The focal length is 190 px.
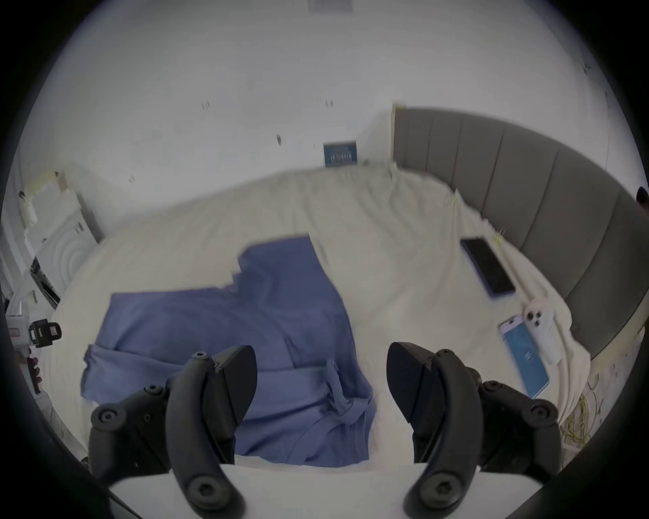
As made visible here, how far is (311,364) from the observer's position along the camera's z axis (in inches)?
9.48

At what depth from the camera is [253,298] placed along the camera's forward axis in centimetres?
31.9

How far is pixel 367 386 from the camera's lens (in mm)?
209

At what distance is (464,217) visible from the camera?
0.425 meters

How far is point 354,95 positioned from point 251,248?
93.5cm

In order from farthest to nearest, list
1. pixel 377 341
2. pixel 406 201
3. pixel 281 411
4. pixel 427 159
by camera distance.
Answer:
pixel 427 159 > pixel 406 201 > pixel 377 341 > pixel 281 411

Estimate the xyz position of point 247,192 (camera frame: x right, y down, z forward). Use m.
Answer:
(-0.328, -0.286, 0.742)

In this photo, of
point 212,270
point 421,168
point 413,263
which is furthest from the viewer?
point 421,168

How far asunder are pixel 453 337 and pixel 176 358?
0.459 m

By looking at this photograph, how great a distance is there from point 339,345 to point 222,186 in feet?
3.403

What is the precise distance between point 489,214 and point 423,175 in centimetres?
32.2

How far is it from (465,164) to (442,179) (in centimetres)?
12.1

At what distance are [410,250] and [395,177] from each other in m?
0.416

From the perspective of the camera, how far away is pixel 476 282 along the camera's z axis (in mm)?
300

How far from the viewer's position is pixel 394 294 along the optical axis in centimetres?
31.1

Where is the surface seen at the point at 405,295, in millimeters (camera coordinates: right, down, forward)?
(137, 60, 307)

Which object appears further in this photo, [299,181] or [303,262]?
[299,181]

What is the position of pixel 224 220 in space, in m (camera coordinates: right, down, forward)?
(-0.328, -0.129, 0.567)

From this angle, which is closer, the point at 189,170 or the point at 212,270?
the point at 212,270

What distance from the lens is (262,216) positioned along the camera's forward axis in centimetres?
55.2

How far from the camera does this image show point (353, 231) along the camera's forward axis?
0.447 m

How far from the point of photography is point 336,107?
2.531 feet

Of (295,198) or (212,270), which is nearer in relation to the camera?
(212,270)
